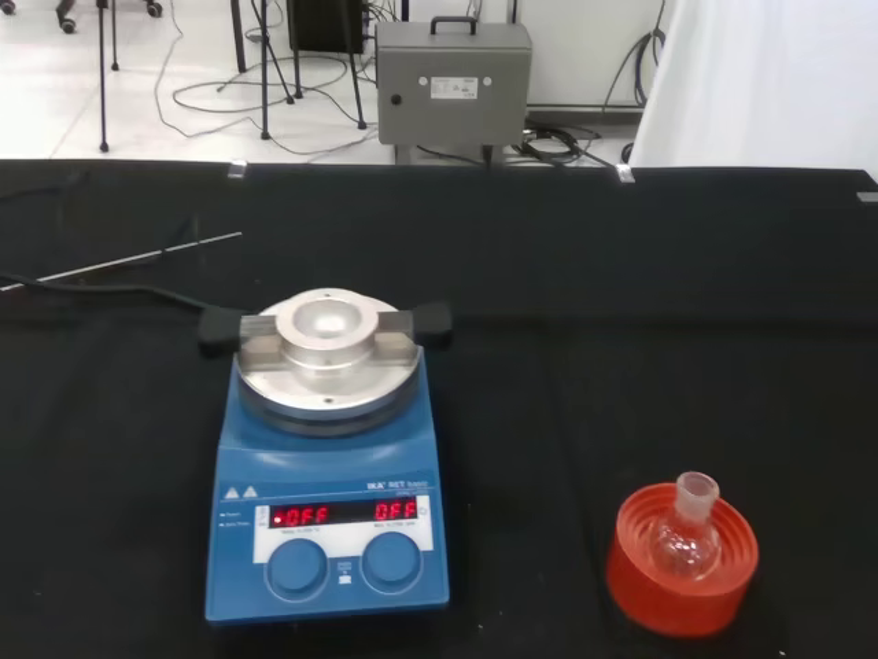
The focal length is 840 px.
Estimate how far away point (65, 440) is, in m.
0.68
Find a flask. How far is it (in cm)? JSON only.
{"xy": [683, 537], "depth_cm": 56.4}
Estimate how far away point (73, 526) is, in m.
0.62
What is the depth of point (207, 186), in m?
1.01
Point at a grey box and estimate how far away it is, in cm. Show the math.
Location: (453, 84)
Endpoints: (379, 82), (527, 82)
Size in the image = 527 − 379 = 148 px
Physical size ≈ 39.8 cm
Distance from the camera = focal length × physical size / size in the image = 840 × 39.8 / 148 = 225.9 cm
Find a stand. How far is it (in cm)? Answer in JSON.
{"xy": [672, 606], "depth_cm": 55.1}
